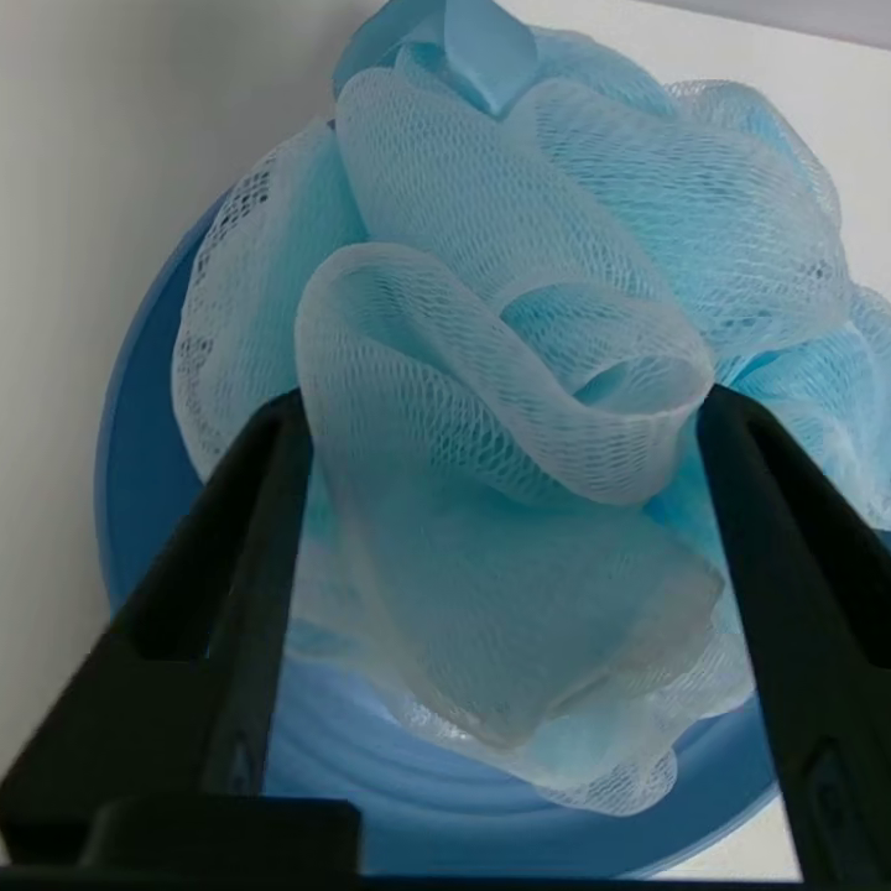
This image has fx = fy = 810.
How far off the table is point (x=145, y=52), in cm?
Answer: 0.0
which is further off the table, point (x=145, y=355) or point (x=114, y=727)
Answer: point (x=114, y=727)
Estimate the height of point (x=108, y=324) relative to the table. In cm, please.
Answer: 0.0
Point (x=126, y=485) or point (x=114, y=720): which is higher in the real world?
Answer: point (x=114, y=720)
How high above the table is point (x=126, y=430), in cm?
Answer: 2.5
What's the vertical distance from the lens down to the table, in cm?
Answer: 22.8
